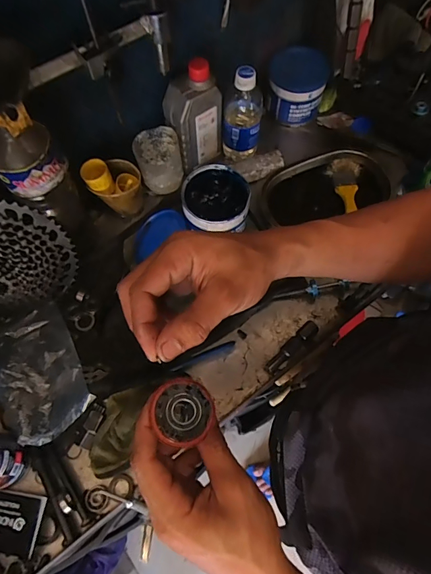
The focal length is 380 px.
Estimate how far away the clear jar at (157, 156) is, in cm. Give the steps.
Edge pixels: (150, 129), (169, 194)
Real size ≈ 11.2 cm
Apparent size = √((169 - 150)² + (194 - 129)²) = 68 px
Distance = focal length · real size / apparent size = 380 · 11.2 / 68 = 62.6 cm
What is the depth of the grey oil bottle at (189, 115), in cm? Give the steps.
Edge pixels: (202, 57), (186, 173)
Real size ≈ 18.7 cm
Apparent size = √((202 - 186)² + (173 - 57)²) = 117 px
Distance = focal length · real size / apparent size = 380 · 18.7 / 117 = 60.7 cm
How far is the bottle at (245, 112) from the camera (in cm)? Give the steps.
Edge pixels: (247, 65), (239, 158)
Real size ≈ 15.4 cm
Apparent size = √((247 - 239)² + (158 - 65)²) = 93 px
Distance = focal length · real size / apparent size = 380 · 15.4 / 93 = 62.9 cm
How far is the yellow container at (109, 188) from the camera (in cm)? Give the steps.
Edge pixels: (84, 162), (141, 209)
Real size ≈ 11.5 cm
Apparent size = √((141 - 84)² + (209 - 162)²) = 74 px
Distance = focal length · real size / apparent size = 380 · 11.5 / 74 = 59.1 cm
